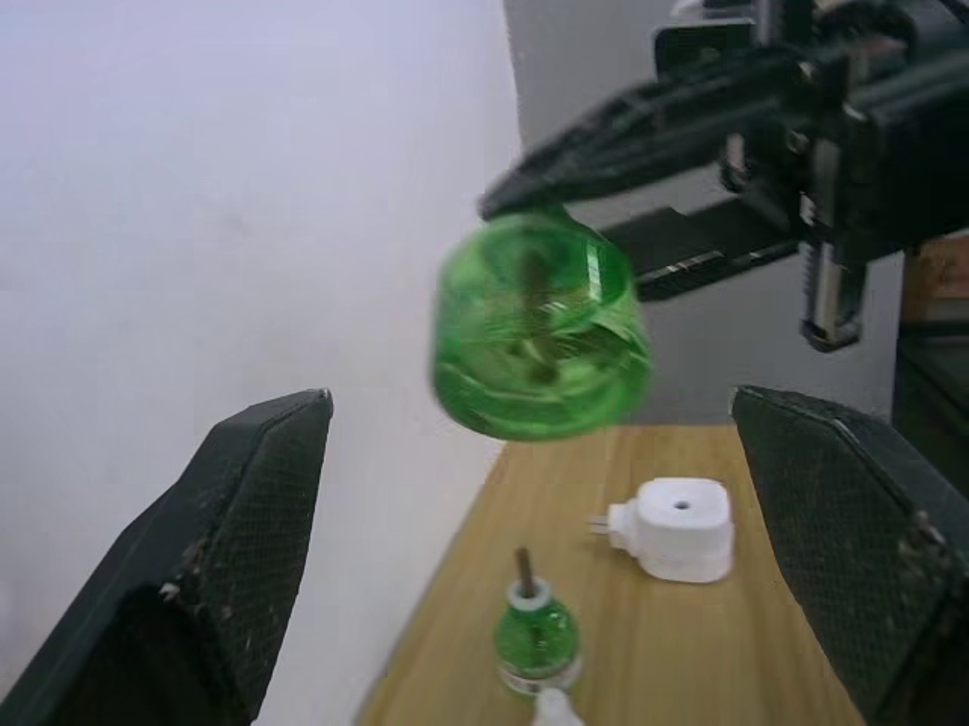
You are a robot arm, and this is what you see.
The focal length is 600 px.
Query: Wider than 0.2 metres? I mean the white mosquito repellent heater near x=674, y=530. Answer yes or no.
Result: No
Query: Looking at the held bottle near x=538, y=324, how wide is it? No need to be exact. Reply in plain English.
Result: It's about 0.04 metres across.
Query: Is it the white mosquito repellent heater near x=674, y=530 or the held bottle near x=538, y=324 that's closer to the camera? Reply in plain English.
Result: The held bottle is nearer the lens.
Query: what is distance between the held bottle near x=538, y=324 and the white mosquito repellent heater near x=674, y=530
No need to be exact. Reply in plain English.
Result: It's about 0.28 metres.
